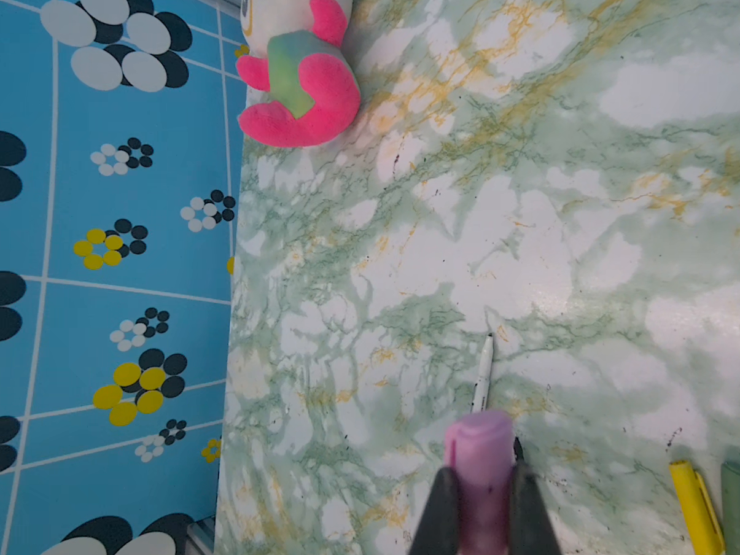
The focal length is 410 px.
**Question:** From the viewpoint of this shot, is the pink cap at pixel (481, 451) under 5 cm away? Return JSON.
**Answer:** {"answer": false}

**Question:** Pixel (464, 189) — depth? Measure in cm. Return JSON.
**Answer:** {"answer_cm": 30.3}

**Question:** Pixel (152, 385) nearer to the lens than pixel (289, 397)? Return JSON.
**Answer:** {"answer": false}

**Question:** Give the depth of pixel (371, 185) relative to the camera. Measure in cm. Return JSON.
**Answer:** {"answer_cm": 39.3}

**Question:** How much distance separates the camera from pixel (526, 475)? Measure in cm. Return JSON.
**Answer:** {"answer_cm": 8.2}

